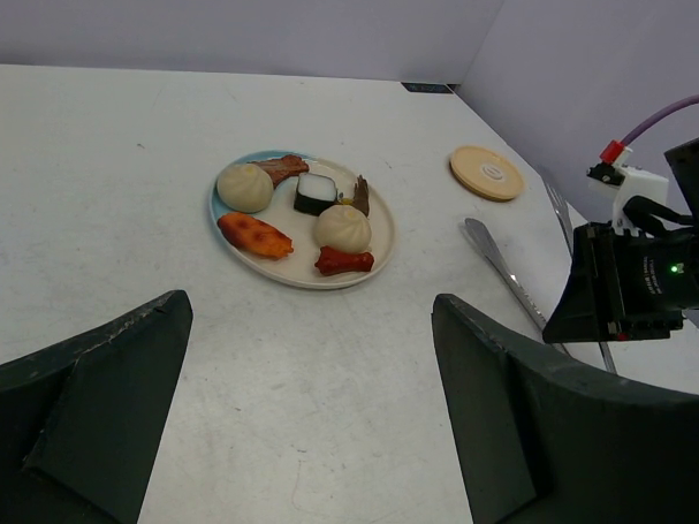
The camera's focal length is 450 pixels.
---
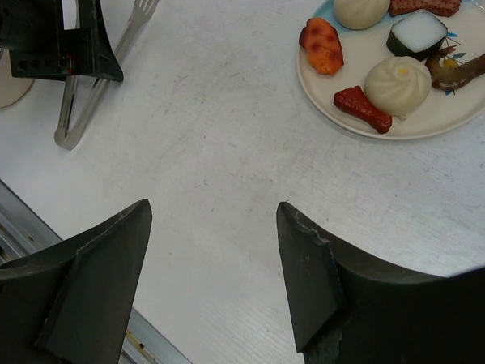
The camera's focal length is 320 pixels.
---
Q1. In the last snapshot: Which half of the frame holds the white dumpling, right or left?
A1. right

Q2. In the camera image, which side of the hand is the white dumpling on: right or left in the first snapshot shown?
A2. left

